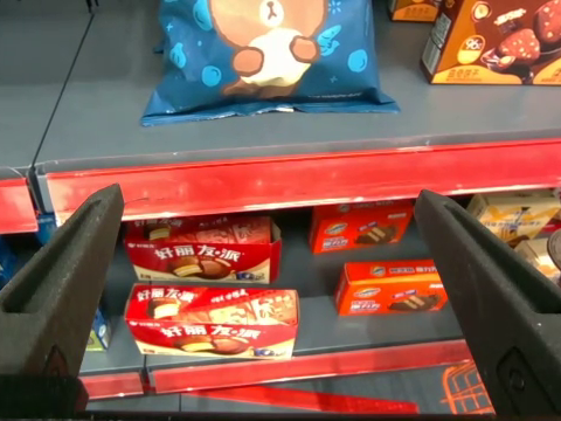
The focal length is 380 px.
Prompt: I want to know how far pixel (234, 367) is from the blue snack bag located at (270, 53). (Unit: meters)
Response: Looks like 0.467 meters.

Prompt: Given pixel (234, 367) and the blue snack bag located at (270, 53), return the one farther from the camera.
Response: The farther one is pixel (234, 367).

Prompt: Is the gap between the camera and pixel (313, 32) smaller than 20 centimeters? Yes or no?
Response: No

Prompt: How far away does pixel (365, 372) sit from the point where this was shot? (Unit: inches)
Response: Close to 24.5 inches.

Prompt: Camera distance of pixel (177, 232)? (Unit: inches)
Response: It's about 22.5 inches away.

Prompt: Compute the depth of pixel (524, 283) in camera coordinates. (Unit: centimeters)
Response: The depth is 8.8 centimeters.

